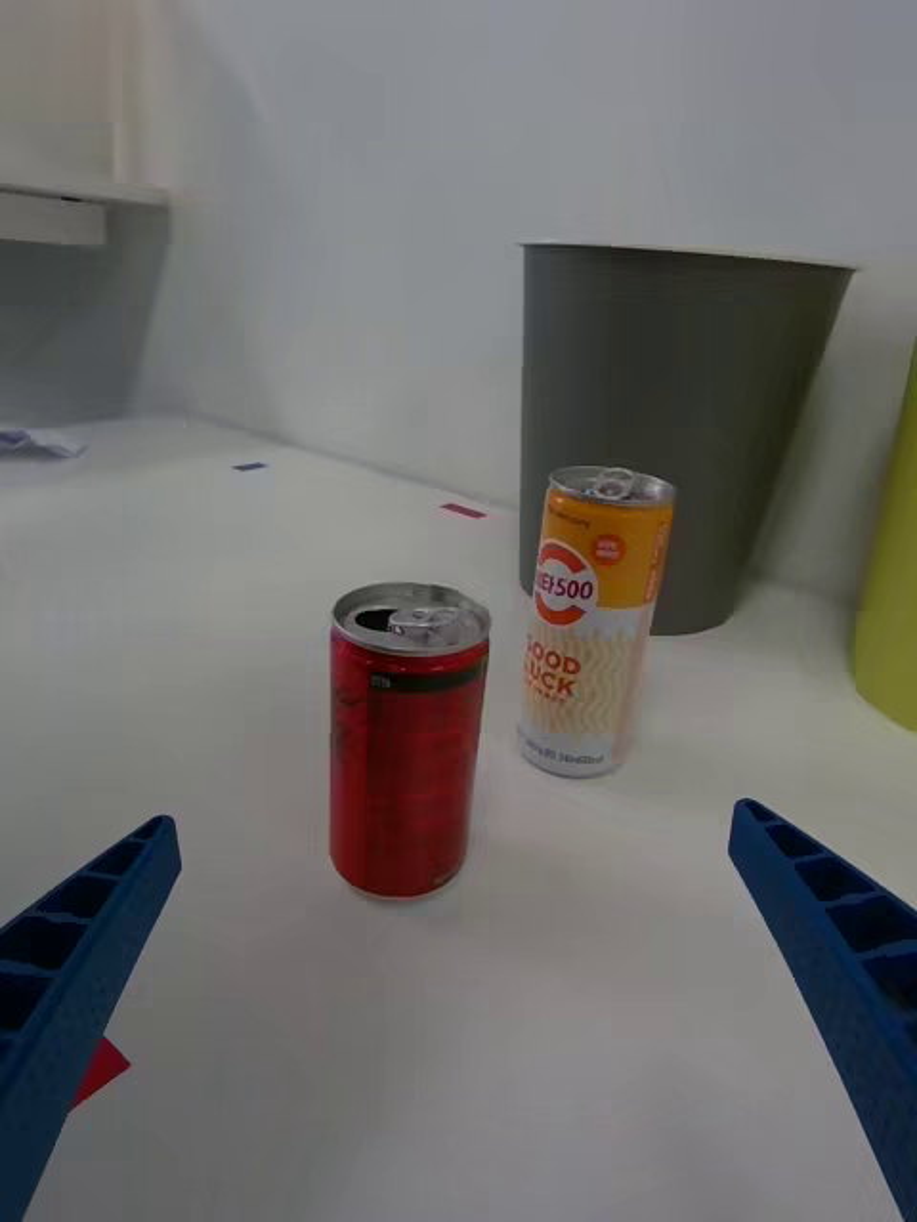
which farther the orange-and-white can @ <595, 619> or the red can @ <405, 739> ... the orange-and-white can
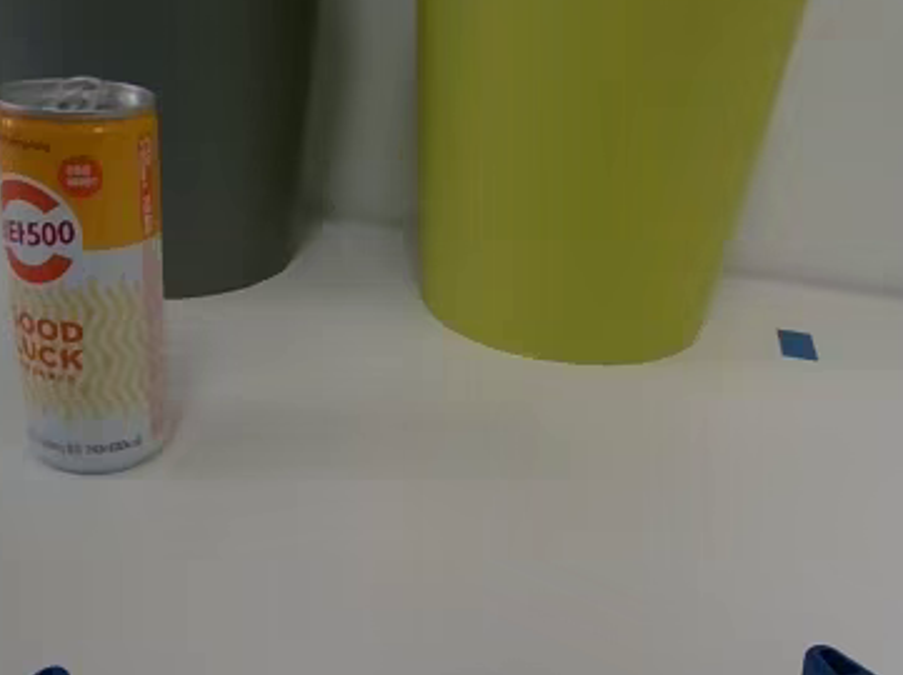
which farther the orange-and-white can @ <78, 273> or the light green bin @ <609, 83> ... the light green bin
